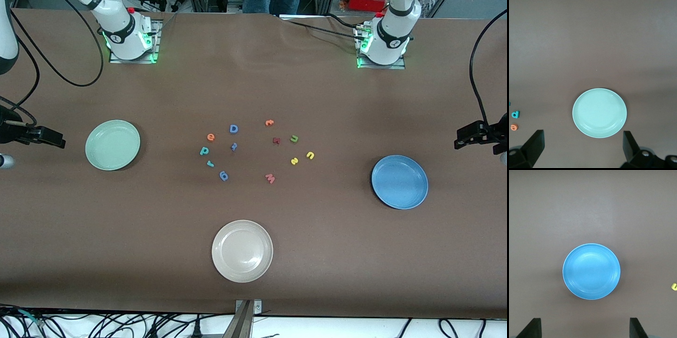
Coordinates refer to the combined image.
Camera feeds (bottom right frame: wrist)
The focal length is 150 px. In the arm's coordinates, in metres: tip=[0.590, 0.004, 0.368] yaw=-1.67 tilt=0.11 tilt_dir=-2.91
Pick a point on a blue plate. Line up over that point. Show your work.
Blue plate: pixel (591, 272)
Where the gripper would land: (588, 263)
Offset right in the picture ≈ 0.008 m
Offset up in the picture ≈ -0.033 m
Picture right, in the arm's axes = (cos(yaw), sin(yaw)) = (cos(-1.67), sin(-1.67)) = (-0.099, -0.995)
Picture up, in the arm's axes = (-sin(yaw), cos(yaw)) = (0.995, -0.099)
Move = offset right * picture right + offset up * picture up = 0.008 * (-0.099, -0.995) + (-0.033) * (0.995, -0.099) = (-0.034, -0.005) m
New position = tip + move = (0.590, 0.004) + (-0.034, -0.005) = (0.556, -0.001) m
Distance to move = sqrt((-0.034)^2 + (-0.005)^2) = 0.034 m
Lined up before moving (within 0.02 m)? 0.034 >= 0.02, so no
